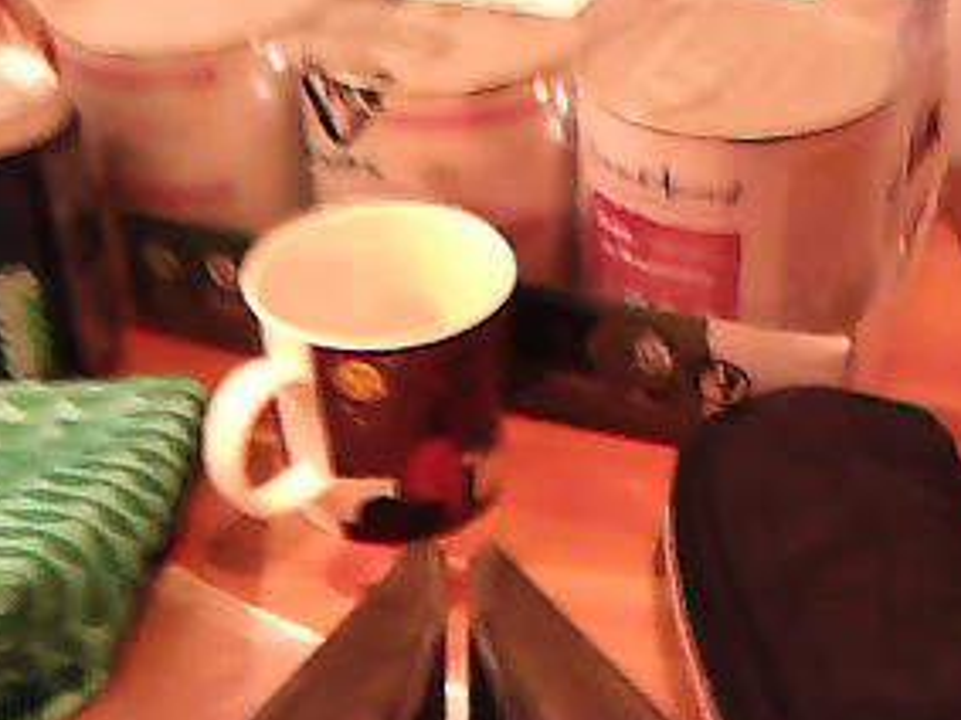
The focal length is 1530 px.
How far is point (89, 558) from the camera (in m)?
0.41
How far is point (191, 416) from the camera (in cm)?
49.8
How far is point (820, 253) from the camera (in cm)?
46.8
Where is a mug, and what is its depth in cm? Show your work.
Position in the image: (382, 297)
Edges: (344, 532), (373, 200)
Apparent size = √((373 − 344)² + (532 − 200)²) = 333 px
Real size ≈ 10.6 cm
Distance from the camera = focal length × real size / apparent size = 1530 × 10.6 / 333 = 48.7 cm
